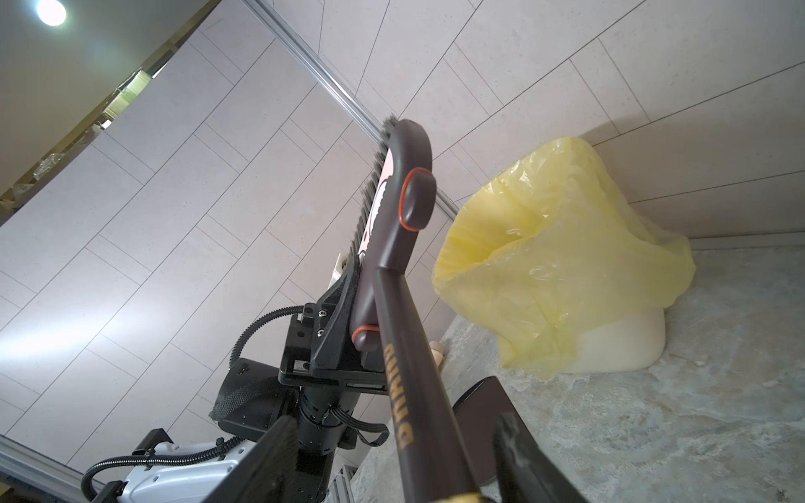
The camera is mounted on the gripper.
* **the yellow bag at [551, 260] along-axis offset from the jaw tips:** 20.4 centimeters.
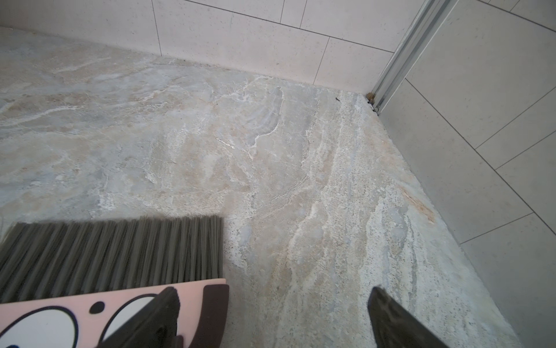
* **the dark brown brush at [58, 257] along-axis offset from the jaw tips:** 4.5 centimeters.
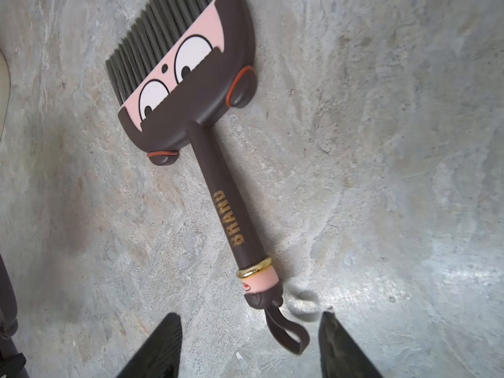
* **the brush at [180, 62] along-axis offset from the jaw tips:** 16.2 centimeters.
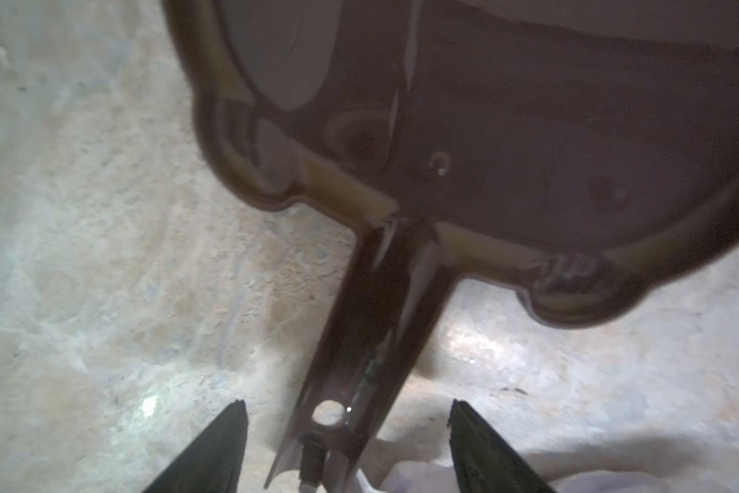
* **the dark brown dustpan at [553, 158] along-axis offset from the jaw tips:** 2.1 centimeters.
